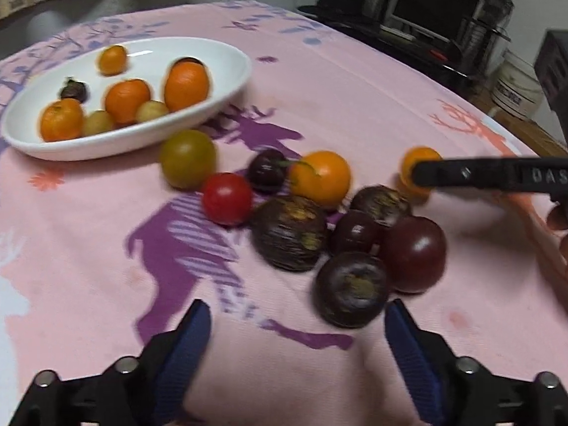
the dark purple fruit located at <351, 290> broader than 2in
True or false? false
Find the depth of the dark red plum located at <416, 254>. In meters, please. approximately 0.15m
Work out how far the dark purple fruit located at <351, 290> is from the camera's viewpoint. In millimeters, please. approximately 137mm
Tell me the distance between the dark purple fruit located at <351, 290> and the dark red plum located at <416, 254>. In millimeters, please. approximately 39mm
